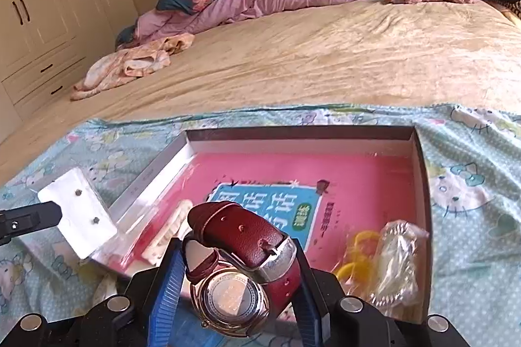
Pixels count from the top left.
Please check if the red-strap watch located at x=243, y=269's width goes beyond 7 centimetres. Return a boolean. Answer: false
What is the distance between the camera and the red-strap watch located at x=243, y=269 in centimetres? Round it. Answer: I'd estimate 10 centimetres.
